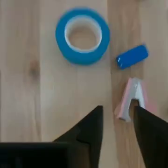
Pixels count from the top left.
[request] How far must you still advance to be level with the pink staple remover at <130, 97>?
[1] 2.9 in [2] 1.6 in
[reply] [1] 2.9 in
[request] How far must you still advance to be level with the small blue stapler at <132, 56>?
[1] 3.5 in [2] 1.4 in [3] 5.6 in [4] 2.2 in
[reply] [1] 3.5 in
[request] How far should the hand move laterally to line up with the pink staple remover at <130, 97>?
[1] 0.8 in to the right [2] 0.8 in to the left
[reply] [1] 0.8 in to the right
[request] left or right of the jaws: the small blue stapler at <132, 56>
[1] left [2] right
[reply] [2] right
